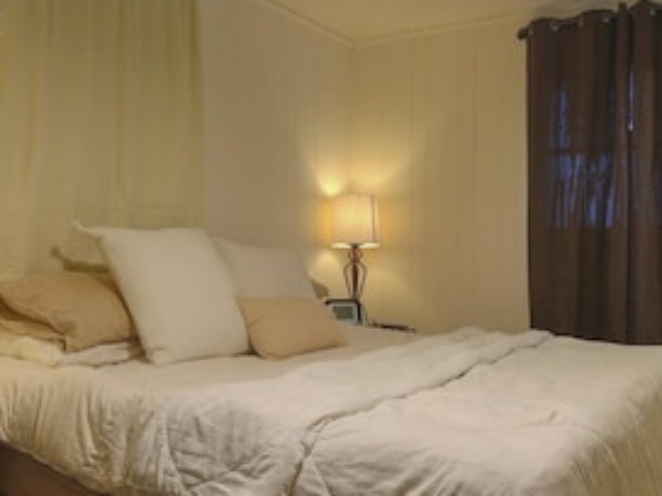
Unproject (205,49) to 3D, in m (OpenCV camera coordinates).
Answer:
(-0.60, -0.96, 3.48)

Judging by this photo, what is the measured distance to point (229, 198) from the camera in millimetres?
3599

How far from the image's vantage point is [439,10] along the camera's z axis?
3959 mm

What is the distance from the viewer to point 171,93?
3.16 meters

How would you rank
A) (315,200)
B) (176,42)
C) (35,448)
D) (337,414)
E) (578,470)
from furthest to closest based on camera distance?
(315,200) → (176,42) → (35,448) → (337,414) → (578,470)

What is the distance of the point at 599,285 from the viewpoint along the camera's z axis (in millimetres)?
3691

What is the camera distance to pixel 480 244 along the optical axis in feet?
13.6

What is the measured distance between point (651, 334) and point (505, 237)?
941 mm

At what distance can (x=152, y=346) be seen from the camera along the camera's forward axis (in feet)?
7.75

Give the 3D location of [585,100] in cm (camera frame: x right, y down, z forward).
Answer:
(131, -76, 369)

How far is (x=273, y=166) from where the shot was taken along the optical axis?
3909 mm

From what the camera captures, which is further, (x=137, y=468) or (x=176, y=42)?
(x=176, y=42)

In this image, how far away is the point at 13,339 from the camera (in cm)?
236

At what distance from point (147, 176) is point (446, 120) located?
6.37 ft

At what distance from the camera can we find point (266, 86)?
3.86 meters

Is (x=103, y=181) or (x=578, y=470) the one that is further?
(x=103, y=181)

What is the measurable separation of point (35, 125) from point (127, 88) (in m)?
0.47

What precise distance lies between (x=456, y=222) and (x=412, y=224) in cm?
29

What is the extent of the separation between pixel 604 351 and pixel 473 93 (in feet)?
6.58

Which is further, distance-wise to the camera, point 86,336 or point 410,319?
point 410,319

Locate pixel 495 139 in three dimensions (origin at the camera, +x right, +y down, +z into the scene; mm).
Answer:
(938, -619, 4093)

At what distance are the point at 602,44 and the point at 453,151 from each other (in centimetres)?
99

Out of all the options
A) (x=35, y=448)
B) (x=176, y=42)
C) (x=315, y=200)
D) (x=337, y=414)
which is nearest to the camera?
(x=337, y=414)
